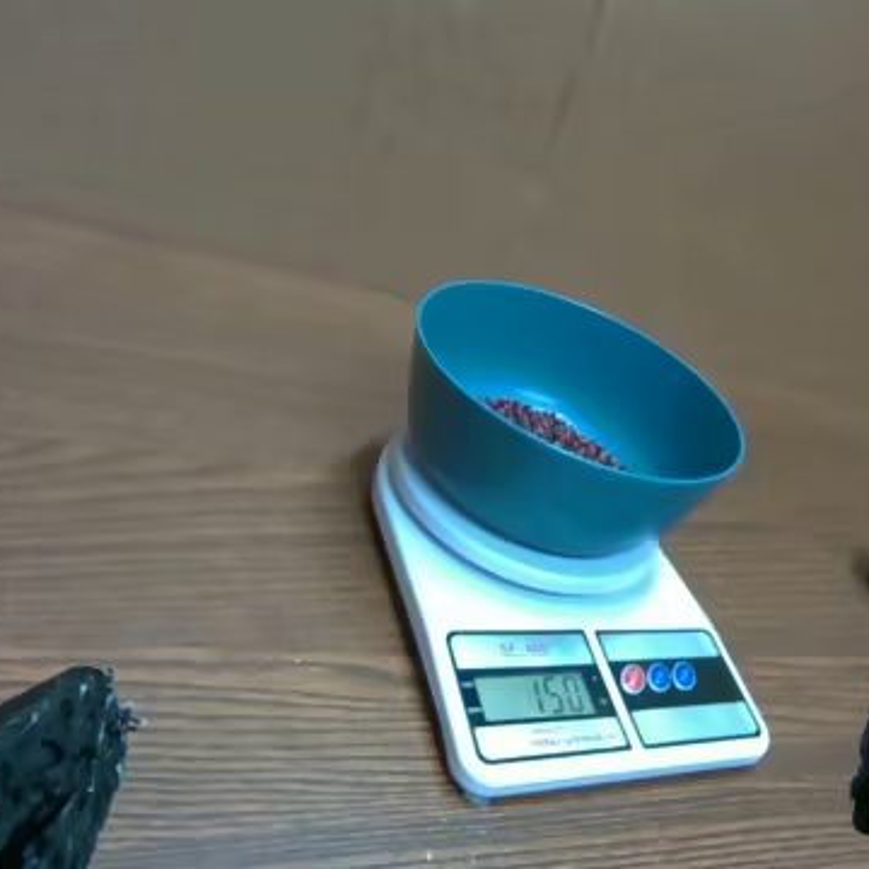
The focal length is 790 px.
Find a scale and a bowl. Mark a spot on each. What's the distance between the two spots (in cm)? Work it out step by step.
Scale: at (563, 701), depth ≈ 31.4 cm
Bowl: at (563, 452), depth ≈ 30.0 cm
Gap across the image ≈ 10.0 cm
Depth gap = 31.4 − 30.0 = 1.4 cm
Total distance = √(gap across the image² + depth gap²) = √(10.0² + 1.4²) = 10.1 cm
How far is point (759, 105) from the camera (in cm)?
64.7
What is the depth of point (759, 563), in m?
0.499
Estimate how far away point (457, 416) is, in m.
0.317
